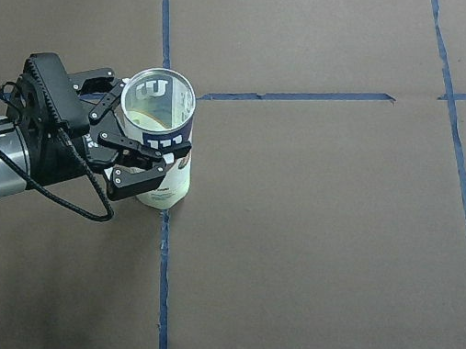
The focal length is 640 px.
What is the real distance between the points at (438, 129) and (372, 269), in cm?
22.7
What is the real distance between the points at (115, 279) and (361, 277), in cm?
31.1
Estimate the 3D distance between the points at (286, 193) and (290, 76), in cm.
17.3
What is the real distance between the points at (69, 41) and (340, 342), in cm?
55.1
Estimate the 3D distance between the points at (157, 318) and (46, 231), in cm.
18.1
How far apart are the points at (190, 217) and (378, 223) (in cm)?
24.4
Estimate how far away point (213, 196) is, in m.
0.85
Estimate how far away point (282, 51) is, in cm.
92.7
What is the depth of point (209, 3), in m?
0.95
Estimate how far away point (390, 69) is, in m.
0.92
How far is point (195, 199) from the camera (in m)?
0.85
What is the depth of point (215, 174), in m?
0.86
